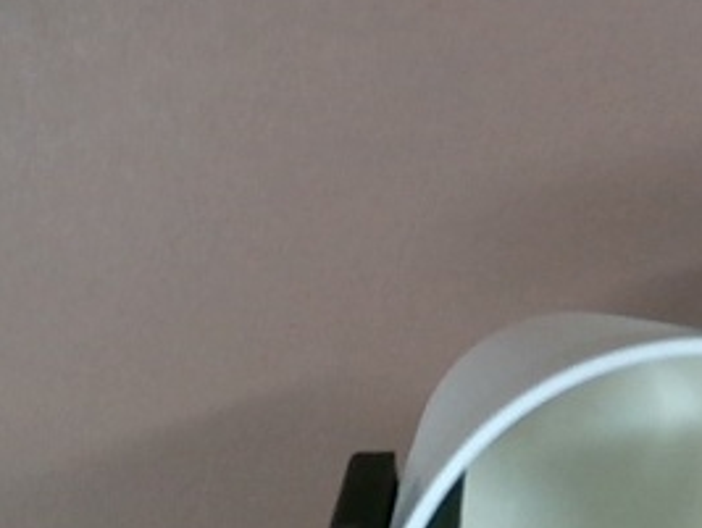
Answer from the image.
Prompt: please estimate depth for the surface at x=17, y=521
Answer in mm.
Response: approximately 312 mm

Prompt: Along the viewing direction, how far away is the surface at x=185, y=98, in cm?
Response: approximately 29.5 cm

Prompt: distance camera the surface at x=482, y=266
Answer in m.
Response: approximately 0.295 m

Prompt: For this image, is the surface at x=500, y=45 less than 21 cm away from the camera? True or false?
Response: false

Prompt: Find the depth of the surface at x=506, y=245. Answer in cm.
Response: approximately 29.4 cm

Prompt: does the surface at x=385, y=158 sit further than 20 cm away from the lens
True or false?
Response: true

